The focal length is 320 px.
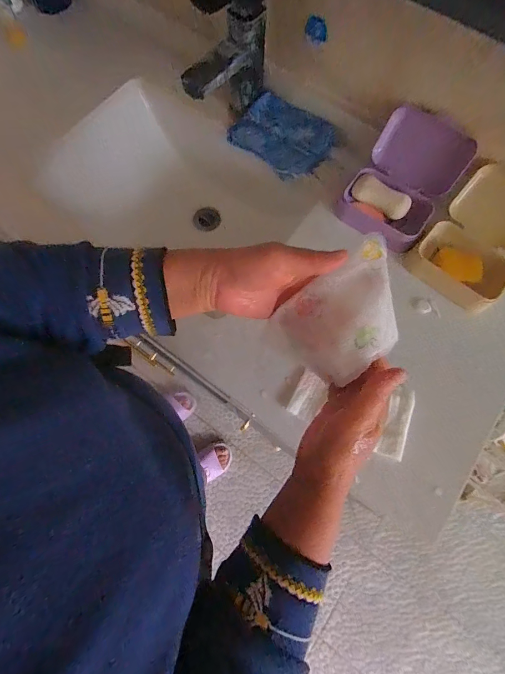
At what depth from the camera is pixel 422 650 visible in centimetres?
102.6

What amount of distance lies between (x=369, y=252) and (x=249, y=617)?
308mm

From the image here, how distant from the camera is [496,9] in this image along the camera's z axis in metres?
0.39

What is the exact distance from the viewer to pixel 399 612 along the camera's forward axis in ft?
3.48

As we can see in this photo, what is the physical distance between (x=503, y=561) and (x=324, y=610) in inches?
25.28

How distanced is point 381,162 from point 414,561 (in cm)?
124.7

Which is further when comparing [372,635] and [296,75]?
[372,635]

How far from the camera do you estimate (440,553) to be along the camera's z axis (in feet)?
3.64

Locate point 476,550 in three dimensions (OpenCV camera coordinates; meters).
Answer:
(0.780, 0.743, 1.121)

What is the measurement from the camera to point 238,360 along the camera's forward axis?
0.45 m

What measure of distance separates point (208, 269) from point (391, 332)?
0.17 m

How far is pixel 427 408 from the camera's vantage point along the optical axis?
43.6cm

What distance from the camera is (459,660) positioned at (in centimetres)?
101.7

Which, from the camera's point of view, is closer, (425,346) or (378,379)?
(378,379)

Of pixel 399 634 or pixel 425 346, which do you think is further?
pixel 399 634

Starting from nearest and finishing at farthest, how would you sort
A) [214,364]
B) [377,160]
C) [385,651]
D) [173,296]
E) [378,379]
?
1. [378,379]
2. [173,296]
3. [214,364]
4. [377,160]
5. [385,651]

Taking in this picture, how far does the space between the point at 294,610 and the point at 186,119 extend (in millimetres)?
703

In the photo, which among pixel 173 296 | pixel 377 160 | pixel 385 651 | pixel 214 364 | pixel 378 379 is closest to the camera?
pixel 378 379

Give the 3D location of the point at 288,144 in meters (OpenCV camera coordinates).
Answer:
(0.063, -0.333, 0.557)

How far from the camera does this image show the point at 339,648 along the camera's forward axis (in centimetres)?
102.5

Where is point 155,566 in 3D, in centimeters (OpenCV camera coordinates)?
(-7.2, 17.0, 24.0)

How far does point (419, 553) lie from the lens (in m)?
1.11

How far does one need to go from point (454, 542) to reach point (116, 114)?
1562mm
